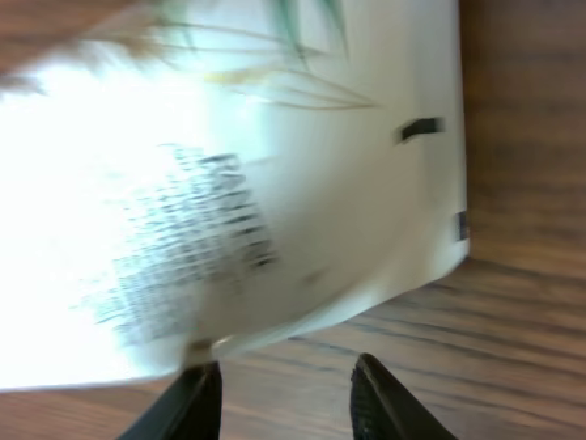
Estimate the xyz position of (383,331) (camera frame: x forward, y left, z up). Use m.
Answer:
(0.109, -0.023, -0.029)

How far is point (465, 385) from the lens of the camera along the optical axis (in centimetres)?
11.3

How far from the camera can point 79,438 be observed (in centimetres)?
16.1

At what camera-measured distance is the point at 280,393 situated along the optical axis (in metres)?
0.127

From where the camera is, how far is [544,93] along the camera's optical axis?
0.256 ft

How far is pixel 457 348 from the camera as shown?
0.108 m

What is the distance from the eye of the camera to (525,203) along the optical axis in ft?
0.288

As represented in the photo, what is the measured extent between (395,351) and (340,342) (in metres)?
0.014

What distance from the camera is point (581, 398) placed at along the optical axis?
10.7 cm

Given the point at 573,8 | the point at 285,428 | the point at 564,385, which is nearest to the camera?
the point at 573,8

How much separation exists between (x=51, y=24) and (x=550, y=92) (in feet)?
0.331

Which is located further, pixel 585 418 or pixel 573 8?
pixel 585 418

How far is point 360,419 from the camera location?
8.5cm

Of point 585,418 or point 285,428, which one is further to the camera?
point 285,428

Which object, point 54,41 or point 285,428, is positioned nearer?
point 54,41

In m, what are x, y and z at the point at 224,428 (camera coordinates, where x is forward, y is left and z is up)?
(0.140, 0.023, -0.069)

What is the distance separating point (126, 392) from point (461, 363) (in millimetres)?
108

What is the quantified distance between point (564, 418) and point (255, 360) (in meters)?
0.083

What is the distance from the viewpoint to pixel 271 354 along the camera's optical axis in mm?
120

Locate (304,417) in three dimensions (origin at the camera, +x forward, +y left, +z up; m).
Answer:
(0.130, -0.003, -0.060)

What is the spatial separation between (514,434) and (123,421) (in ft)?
0.418

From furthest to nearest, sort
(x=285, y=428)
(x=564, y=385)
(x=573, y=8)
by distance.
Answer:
(x=285, y=428)
(x=564, y=385)
(x=573, y=8)

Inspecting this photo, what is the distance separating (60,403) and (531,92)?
0.572 feet
